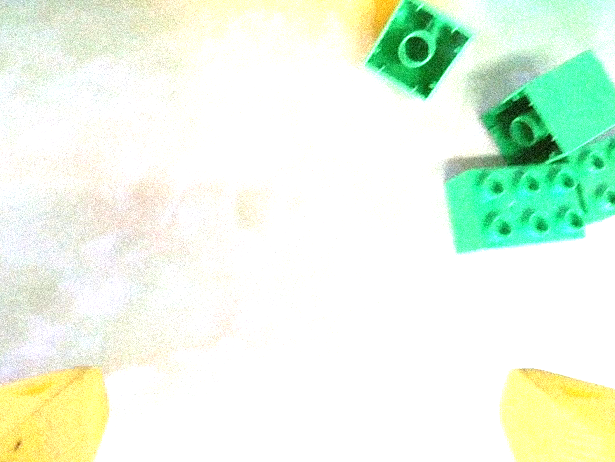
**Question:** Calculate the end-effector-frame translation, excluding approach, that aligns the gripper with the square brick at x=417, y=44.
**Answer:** right: 0.045 m, up: 0.044 m

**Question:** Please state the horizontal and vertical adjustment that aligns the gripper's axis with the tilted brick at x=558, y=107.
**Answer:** right: 0.098 m, up: 0.024 m

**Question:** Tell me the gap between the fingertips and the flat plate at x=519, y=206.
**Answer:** 0.123 m

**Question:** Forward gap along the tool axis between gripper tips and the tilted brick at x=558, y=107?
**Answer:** 0.108 m

